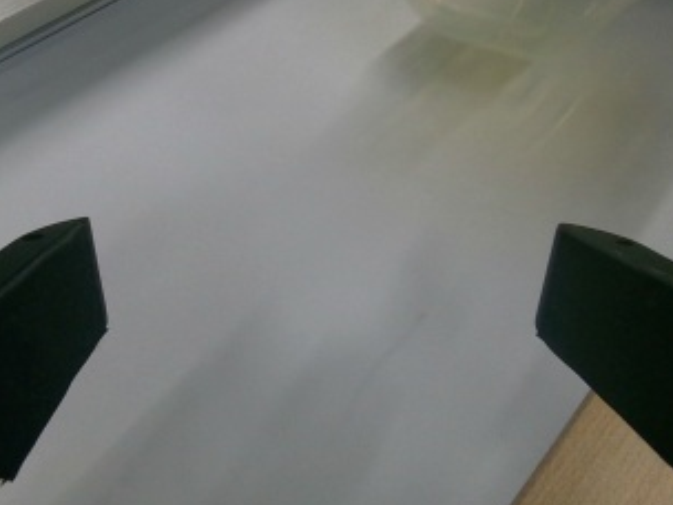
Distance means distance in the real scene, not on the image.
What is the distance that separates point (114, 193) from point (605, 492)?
17.3cm

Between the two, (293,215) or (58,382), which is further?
(293,215)

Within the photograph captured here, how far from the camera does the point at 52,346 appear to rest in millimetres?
76

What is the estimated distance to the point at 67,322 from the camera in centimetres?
8.0

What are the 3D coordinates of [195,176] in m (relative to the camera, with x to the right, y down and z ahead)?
(-0.049, -0.027, 0.165)

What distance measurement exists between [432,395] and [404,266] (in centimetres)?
4.0

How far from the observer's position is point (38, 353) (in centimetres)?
7.2

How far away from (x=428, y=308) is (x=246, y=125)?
9.5 cm

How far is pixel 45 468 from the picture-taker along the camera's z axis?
11.4cm

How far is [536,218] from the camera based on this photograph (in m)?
0.17

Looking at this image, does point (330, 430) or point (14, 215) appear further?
point (14, 215)

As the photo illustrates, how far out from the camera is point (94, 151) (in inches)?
6.58

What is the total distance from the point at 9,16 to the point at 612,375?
0.23m

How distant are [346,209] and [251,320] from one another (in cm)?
5.0

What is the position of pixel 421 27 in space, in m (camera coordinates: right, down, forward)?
(0.037, -0.099, 0.215)

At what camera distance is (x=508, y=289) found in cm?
15.2

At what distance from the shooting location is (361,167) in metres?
0.17

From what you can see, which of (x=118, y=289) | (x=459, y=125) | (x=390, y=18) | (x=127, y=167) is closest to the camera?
(x=118, y=289)

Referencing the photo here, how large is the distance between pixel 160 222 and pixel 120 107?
0.193 feet

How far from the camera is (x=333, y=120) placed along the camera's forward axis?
183 millimetres

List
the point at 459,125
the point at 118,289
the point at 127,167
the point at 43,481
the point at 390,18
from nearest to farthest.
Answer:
the point at 43,481
the point at 118,289
the point at 127,167
the point at 459,125
the point at 390,18

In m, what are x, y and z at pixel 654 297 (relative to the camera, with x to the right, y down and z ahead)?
(0.044, 0.006, 0.072)

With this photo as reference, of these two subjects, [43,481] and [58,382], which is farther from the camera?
[43,481]
